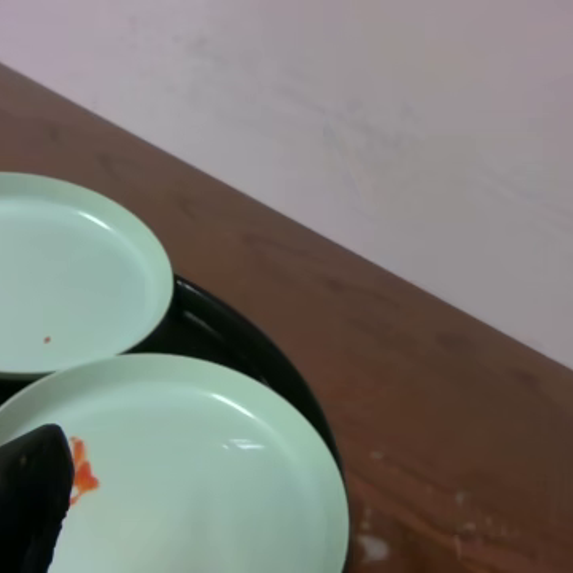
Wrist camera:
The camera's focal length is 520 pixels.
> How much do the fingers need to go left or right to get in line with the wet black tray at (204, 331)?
89 mm to the left
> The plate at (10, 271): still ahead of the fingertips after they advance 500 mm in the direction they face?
Nope
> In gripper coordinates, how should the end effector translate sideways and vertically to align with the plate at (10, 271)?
209 mm to the left, then 64 mm down
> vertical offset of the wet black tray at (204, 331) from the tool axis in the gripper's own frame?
125 mm down
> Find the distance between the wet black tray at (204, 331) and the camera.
Approx. 393 mm
